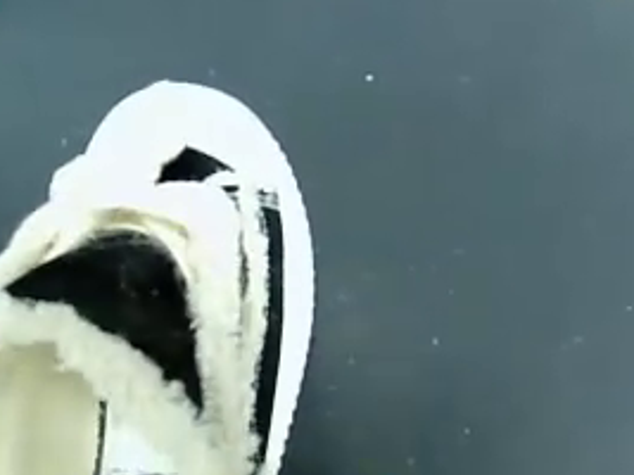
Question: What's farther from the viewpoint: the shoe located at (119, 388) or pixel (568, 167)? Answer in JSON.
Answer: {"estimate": "pixel (568, 167)"}

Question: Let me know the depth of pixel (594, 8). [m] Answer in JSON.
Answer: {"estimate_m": 0.315}

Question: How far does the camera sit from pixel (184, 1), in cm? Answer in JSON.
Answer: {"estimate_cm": 29.1}

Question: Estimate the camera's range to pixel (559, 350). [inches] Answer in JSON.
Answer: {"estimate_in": 8.0}

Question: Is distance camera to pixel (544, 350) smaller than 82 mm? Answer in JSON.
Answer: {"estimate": false}

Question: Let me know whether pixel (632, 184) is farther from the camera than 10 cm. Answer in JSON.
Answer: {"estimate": true}

